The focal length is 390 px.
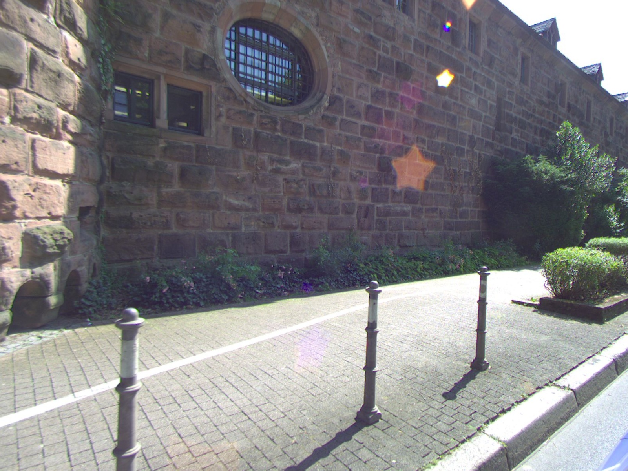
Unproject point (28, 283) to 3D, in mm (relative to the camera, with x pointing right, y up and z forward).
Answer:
(-3024, -486, 4301)

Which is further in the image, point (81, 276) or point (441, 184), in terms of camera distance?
point (441, 184)

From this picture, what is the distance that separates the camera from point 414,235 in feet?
36.7

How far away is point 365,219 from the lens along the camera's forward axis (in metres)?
9.87

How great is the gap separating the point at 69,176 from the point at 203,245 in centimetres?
284

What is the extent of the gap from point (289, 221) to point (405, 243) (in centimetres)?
402

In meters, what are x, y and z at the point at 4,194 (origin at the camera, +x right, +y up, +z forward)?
(-2.85, 0.37, 3.74)

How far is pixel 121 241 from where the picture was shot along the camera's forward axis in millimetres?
6467

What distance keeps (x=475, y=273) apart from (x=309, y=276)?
4.52 m

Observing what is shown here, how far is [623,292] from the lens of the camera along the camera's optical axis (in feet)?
20.4

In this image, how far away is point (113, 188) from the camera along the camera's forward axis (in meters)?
6.33

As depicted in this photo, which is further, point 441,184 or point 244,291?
point 441,184

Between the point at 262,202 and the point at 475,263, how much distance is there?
6.30 metres

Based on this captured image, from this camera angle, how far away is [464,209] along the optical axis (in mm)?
12869

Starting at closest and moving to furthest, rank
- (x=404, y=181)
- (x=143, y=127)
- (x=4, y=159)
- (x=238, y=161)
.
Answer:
(x=4, y=159)
(x=143, y=127)
(x=238, y=161)
(x=404, y=181)

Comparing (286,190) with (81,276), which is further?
(286,190)

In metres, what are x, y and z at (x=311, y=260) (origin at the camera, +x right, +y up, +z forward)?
(-0.04, -0.51, 8.47)

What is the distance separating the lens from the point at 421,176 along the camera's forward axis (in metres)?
11.4

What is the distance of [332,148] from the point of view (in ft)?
29.9

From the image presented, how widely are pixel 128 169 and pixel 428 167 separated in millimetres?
8194

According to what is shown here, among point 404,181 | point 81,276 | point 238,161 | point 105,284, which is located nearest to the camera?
point 81,276

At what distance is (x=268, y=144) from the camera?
8.03m

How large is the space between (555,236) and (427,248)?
7.33 meters
